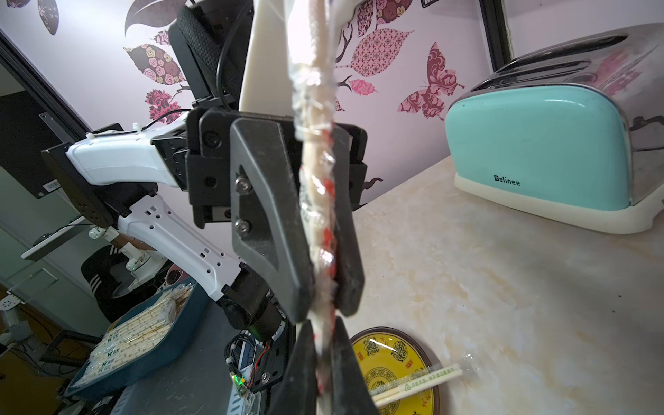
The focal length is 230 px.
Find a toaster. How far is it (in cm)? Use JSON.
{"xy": [554, 131], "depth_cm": 28.9}
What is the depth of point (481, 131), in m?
0.383
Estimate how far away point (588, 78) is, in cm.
26.2
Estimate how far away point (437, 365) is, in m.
0.289
